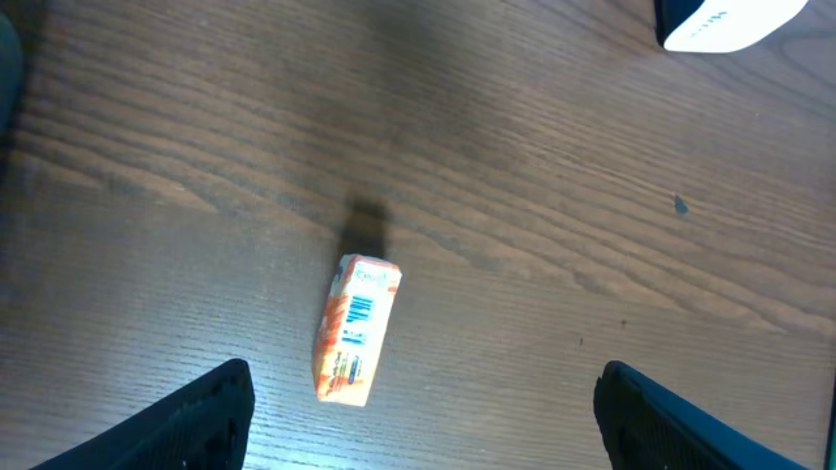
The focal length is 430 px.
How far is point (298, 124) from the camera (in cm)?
26.3
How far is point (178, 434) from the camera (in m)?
0.07
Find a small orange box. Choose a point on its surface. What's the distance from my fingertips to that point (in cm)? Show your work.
Where the fingertips would meet: pixel (417, 385), depth: about 9.5 cm
Small orange box: pixel (367, 280), depth: about 21.7 cm
Ahead = object depth - fingertip depth = 21.7 - 9.5 = 12.2 cm
Right of the fingertips: about -2.7 cm
Down from the fingertips: about -1.1 cm
Distance = sqrt(ahead^2 + right^2 + down^2) = sqrt(12.2^2 + (-2.7)^2 + (-1.1)^2) = 12.5 cm
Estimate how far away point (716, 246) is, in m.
0.34
